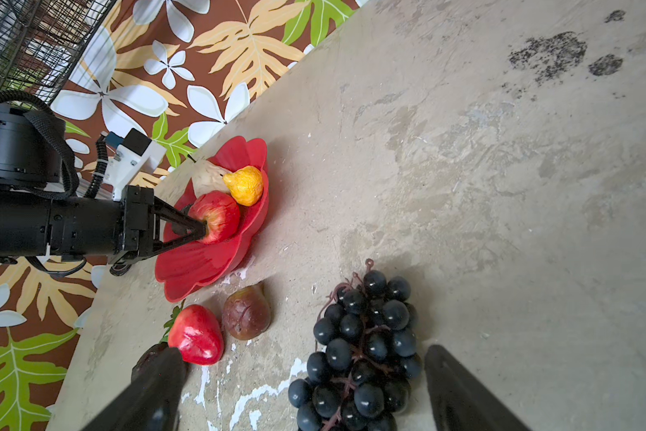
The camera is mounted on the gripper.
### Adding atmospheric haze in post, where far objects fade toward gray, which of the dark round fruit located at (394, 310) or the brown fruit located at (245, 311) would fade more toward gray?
the brown fruit

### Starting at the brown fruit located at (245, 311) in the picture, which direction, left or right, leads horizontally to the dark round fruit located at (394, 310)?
right

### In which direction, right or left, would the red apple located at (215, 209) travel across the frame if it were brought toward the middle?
right

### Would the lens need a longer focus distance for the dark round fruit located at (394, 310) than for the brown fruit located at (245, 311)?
no

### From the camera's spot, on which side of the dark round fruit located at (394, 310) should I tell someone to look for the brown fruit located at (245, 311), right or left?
left

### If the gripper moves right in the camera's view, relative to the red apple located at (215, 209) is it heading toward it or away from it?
away from it

